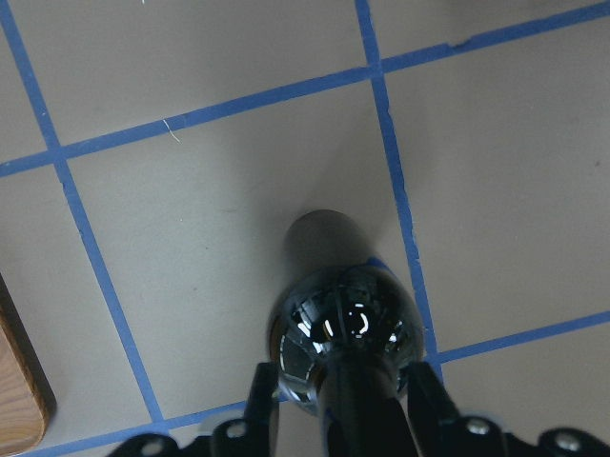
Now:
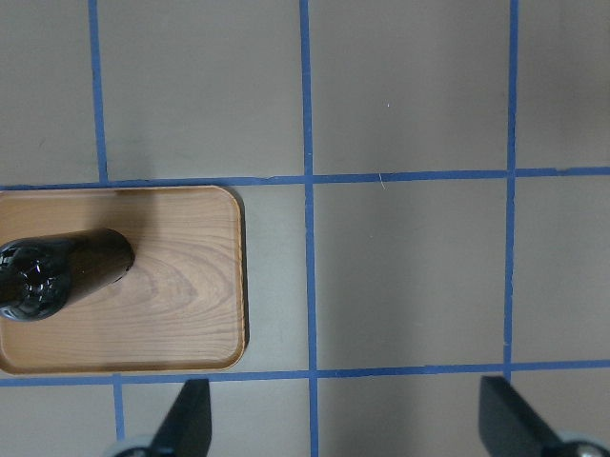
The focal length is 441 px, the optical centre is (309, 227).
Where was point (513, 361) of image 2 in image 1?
[441, 349]
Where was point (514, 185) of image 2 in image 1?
[384, 86]
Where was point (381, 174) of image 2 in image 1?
[168, 120]
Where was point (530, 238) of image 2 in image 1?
[429, 167]
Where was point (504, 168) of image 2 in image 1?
[362, 63]
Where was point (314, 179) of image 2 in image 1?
[65, 152]
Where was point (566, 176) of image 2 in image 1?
[467, 53]
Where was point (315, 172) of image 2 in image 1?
[62, 142]
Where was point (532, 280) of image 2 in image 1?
[445, 230]
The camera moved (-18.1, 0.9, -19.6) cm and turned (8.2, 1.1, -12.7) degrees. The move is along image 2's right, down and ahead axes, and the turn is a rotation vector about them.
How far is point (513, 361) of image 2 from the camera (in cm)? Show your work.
Same point in image 1: (441, 349)
Lens distortion: small
With the camera's turn undone = (441, 349) rotated by (-8.2, -1.1, 12.7) degrees = (400, 446)
Shift in x = 400 - 513 = -113 px
Pixels from centre = 400 - 309 = 91 px
Depth = (focal length × move right - pixels from centre × move ahead) / shift = (441 × (-18.1) - 91 × (-19.6)) / (-113) = (-7982.1 - (-1783.6)) / (-113) = -6198.5 / (-113) = 54.9 cm
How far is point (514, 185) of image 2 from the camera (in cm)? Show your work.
Same point in image 1: (384, 86)
Lens distortion: small
With the camera's turn undone = (384, 86) rotated by (-8.2, -1.1, 12.7) degrees = (394, 171)
Shift in x = 394 - 514 = -120 px
Pixels from centre = 394 - 309 = 85 px
Depth = (focal length × move right - pixels from centre × move ahead) / shift = (441 × (-18.1) - 85 × (-19.6)) / (-120) = (-7982.1 - (-1666)) / (-120) = -6316.1 / (-120) = 52.6 cm
